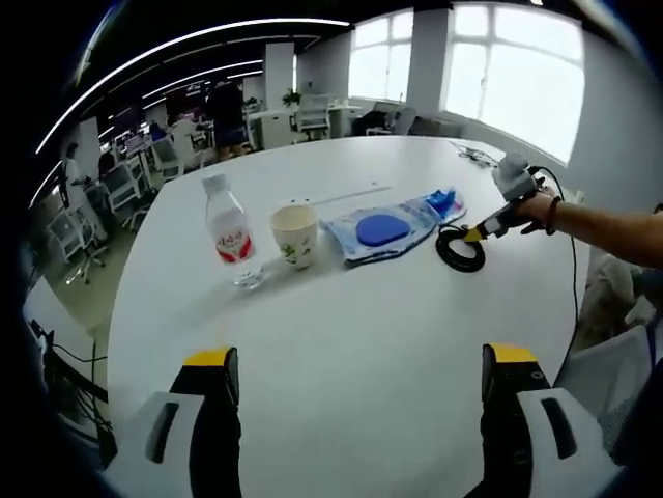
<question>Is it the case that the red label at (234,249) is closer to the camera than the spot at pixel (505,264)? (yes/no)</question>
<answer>yes</answer>
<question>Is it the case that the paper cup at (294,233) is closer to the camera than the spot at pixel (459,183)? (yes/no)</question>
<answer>yes</answer>
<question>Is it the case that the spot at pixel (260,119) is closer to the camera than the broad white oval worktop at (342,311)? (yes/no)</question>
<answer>no</answer>
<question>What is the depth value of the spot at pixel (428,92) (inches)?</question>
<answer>87.0 in</answer>
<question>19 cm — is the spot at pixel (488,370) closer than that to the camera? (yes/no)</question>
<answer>yes</answer>
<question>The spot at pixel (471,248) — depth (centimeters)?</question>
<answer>39.2 cm</answer>
